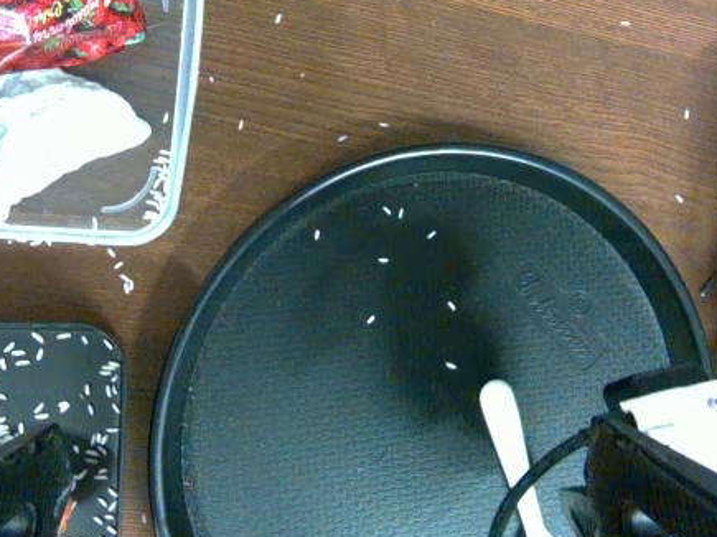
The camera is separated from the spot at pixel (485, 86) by 35.2 cm.
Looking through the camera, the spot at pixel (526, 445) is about 35.7 cm away.
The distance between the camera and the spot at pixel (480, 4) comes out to 35.1 cm.
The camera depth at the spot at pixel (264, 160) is 31.6 cm.
